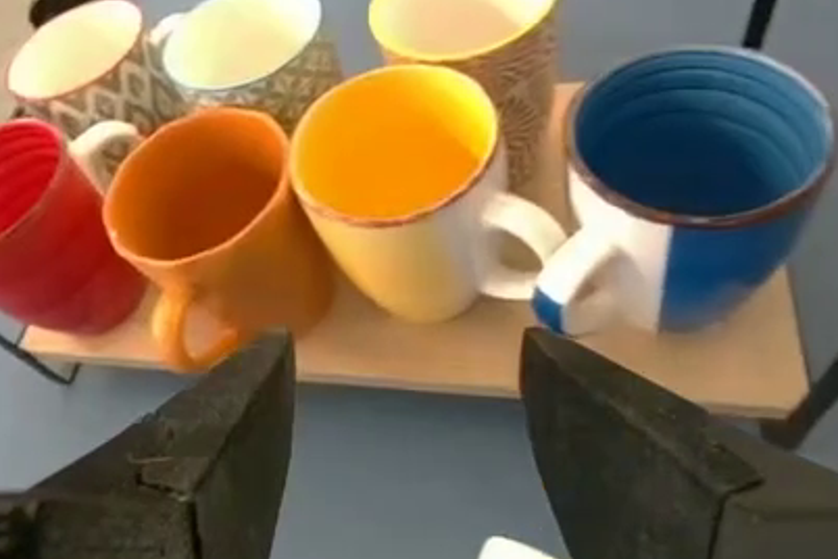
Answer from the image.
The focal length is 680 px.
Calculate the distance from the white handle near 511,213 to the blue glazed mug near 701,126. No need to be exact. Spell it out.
Eighty-five millimetres.
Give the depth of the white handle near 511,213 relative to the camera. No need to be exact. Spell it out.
Two hundred fifty-two millimetres.
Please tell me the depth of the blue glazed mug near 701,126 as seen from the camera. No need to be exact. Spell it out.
Two hundred sixty-three millimetres.
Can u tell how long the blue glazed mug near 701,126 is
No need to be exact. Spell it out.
One hundred ten millimetres.
